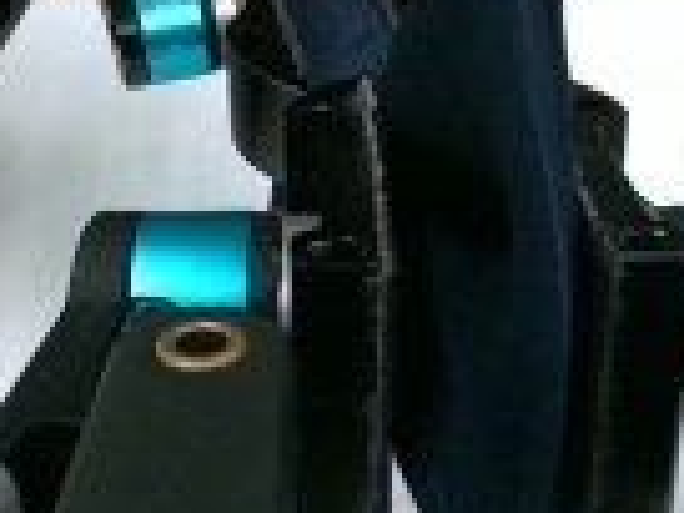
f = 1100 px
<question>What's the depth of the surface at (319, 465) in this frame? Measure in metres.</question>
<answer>0.086m.</answer>
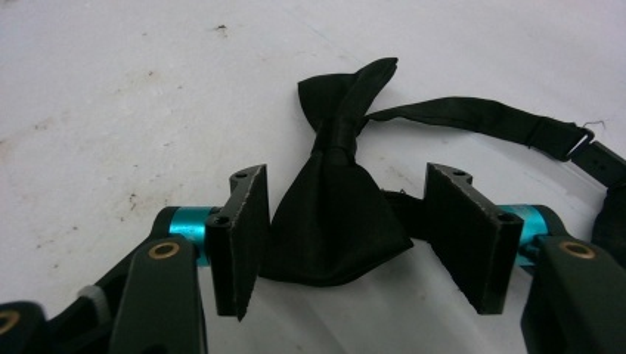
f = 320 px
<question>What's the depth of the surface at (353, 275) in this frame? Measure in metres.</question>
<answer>0.091m.</answer>
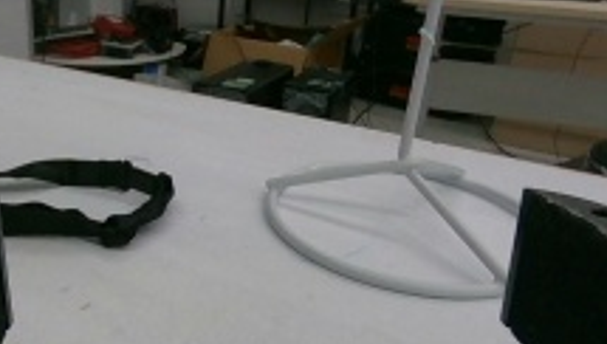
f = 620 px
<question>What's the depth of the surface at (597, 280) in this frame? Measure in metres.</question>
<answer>0.087m.</answer>
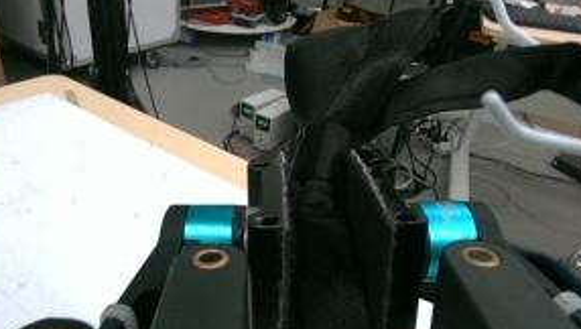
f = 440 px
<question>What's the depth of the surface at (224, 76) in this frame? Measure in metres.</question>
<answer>2.427m.</answer>
